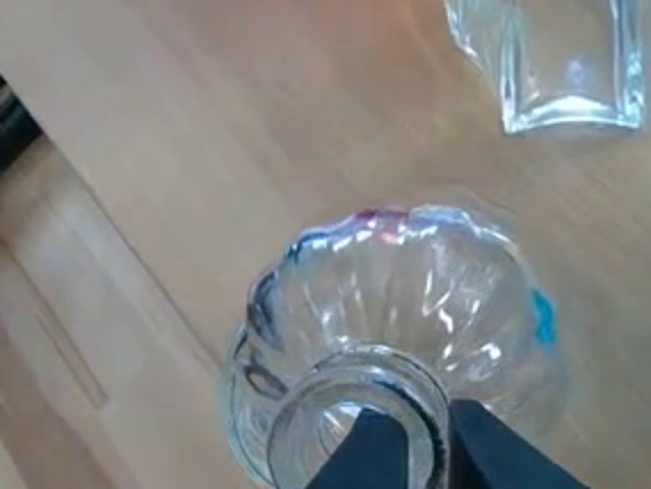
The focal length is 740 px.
Q1. Judging from the image, how far is the spot at (368, 311) from the spot at (126, 387) (m)?
A1. 0.30

Q2. Judging from the image, how far is the spot at (23, 437) from the spot at (209, 97) (m)?
A2. 0.26

Q3. Judging from the image, how far is the spot at (202, 286) from the spot at (343, 71) (m)?
A3. 0.08

Q4. how much deeper in the frame is the spot at (202, 286) than the spot at (368, 311)
Report lengths in m.
A4. 0.10

Q5. Give me the range from the camera to the spot at (23, 437). Report lengths in m.
A5. 0.41

Q6. Give the depth of the spot at (209, 97) relative to the camera. Report lengths in m.
A6. 0.25

Q7. Along the viewing direction, how far away is the spot at (343, 71) (m)?
A7. 0.23

Q8. Quick one: depth of the spot at (604, 476) (m)?
A8. 0.17

